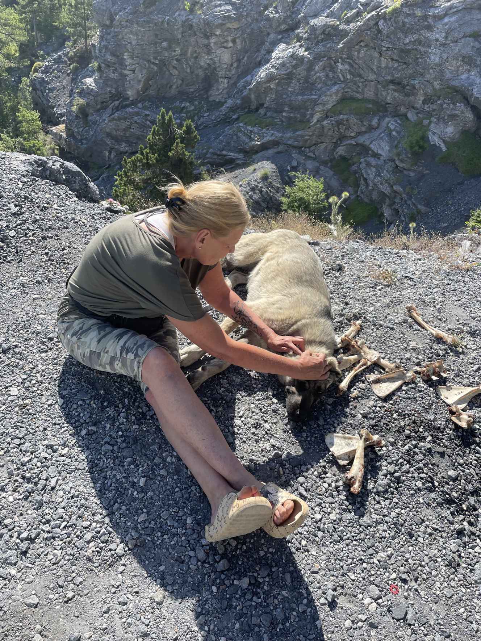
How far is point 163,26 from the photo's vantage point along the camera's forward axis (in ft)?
181

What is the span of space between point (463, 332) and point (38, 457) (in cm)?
559

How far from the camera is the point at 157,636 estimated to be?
2.95m

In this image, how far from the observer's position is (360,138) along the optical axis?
4466cm

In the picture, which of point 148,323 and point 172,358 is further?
point 148,323

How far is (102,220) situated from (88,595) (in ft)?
21.0

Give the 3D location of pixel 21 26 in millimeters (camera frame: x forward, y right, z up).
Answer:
(70750, -38218, 51391)

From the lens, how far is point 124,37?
56156 millimetres

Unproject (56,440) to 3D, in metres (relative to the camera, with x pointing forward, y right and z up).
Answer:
(4.12, -1.88, -1.22)

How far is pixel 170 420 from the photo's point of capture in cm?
341

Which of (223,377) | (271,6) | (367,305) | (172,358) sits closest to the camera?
(172,358)

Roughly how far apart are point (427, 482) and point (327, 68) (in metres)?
53.0

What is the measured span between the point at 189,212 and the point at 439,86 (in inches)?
1934

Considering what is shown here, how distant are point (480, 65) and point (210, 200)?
49.4 metres

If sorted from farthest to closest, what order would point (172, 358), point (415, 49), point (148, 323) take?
point (415, 49) > point (148, 323) > point (172, 358)

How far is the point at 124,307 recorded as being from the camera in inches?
151

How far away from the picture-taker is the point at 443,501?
401 cm

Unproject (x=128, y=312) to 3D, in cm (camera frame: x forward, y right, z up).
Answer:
(389, -108, 8)

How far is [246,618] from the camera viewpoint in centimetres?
307

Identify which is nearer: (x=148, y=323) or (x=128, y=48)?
(x=148, y=323)

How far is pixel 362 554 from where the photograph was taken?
11.6ft

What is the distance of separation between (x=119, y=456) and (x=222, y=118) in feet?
182

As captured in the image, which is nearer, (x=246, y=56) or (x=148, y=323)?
(x=148, y=323)
